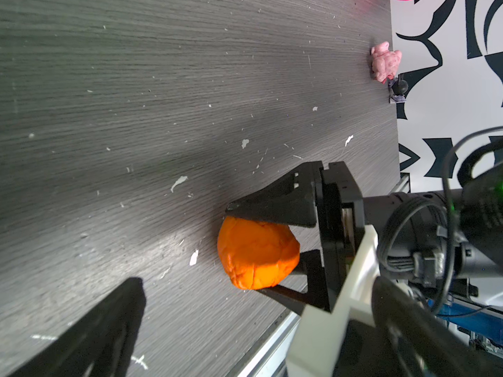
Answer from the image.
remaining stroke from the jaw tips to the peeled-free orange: 6.0cm.
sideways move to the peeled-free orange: Right 0.5cm.
